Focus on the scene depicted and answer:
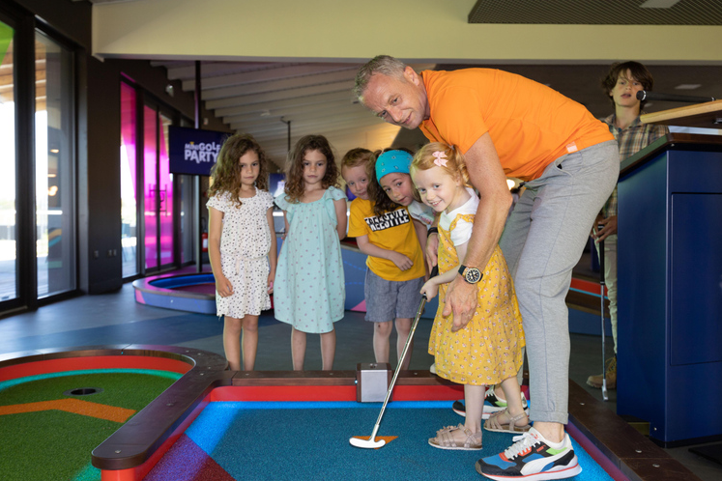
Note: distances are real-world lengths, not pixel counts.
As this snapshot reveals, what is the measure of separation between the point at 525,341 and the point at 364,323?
3053 millimetres

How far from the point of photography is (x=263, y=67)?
896cm

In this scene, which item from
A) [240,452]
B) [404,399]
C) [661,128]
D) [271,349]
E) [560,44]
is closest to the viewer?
[240,452]

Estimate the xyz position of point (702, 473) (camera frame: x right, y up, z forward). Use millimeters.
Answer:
(1035, -708, 1601)

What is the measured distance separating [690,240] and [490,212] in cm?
89

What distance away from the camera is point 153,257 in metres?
9.18

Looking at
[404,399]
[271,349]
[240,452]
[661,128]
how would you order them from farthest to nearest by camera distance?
[271,349]
[661,128]
[404,399]
[240,452]

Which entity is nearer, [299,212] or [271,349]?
[299,212]

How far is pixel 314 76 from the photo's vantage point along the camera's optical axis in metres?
9.71

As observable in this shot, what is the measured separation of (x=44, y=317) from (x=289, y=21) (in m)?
4.02

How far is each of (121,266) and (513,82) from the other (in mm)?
6798

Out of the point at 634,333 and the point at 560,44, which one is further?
the point at 560,44

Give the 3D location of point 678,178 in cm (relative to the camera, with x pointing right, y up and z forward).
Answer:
(107, 21, 178)

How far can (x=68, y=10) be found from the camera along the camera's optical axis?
566 centimetres

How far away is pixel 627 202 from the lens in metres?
2.08

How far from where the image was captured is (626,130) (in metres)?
2.64

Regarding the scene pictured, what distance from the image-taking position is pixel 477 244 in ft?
4.62

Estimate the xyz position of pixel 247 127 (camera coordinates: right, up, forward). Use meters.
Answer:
(-3.15, 3.13, 14.73)

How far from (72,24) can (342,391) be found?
18.8 feet

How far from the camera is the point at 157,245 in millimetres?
9236

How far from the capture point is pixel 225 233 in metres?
2.59

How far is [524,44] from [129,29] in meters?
4.61

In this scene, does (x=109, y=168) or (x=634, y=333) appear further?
(x=109, y=168)
